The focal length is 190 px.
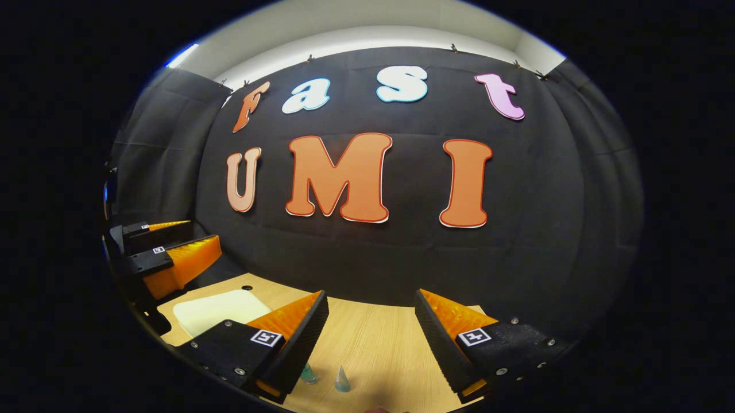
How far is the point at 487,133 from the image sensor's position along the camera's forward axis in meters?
0.46

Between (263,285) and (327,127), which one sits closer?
(327,127)

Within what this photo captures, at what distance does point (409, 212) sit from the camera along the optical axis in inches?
20.46

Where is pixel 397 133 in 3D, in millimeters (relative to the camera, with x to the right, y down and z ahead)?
(80, -270, 516)

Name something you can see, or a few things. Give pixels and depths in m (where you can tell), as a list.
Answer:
- table (373, 344): 0.395 m
- suitcase (221, 310)

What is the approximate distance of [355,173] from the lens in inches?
21.19

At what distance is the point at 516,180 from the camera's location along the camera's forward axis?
448 millimetres

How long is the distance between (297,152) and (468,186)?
0.57 meters

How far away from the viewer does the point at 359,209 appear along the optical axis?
0.54 meters

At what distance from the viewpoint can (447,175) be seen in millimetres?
491

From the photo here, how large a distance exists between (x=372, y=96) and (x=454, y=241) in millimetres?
610

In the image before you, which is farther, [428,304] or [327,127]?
[327,127]

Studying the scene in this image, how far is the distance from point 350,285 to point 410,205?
385 mm

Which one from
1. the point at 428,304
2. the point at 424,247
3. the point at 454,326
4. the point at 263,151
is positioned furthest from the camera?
the point at 263,151

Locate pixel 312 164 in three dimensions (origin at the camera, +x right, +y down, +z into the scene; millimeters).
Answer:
(-193, -178, 570)

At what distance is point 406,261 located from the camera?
549 mm

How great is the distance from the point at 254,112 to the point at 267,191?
538 millimetres

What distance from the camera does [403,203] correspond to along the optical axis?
52.0 centimetres
